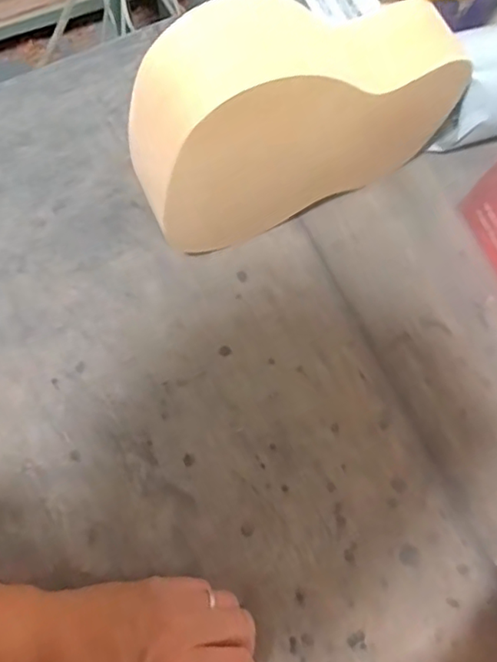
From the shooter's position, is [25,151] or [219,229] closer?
[219,229]

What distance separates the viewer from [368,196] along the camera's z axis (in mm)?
545

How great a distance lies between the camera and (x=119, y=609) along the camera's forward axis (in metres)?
0.37

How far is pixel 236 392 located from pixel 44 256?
0.22 metres

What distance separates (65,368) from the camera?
0.50 meters

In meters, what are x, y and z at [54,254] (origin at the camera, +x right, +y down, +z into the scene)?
(-0.182, -0.072, 0.532)

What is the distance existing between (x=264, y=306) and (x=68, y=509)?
24.1 centimetres

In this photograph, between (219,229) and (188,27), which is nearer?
(188,27)

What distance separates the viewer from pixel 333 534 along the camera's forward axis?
1.546ft

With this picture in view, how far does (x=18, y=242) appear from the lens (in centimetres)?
53.7

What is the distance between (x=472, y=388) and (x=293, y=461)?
0.17m

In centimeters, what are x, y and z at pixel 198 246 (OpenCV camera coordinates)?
(-4.5, -7.5, 50.7)

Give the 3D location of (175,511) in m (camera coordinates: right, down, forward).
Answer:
(-0.061, 0.151, 0.473)

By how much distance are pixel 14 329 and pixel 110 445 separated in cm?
14.1

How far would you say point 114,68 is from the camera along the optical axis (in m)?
0.58

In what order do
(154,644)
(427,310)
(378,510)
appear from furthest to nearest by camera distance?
(427,310)
(378,510)
(154,644)

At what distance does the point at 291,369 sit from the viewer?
1.655ft

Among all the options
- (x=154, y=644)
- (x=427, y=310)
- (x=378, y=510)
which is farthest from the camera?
(x=427, y=310)

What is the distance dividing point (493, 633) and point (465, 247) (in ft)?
1.07

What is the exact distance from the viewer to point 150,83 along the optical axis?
0.38 meters

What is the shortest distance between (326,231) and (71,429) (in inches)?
11.43

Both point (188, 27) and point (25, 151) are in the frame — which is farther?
point (25, 151)

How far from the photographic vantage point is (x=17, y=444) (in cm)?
48.6
